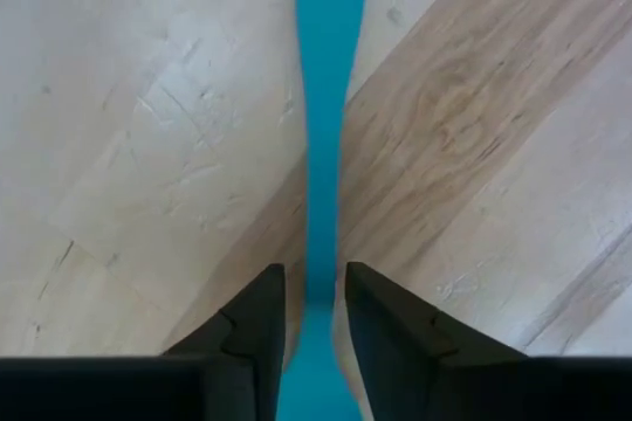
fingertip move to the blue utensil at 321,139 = 0 cm right, 4 cm up and 1 cm forward
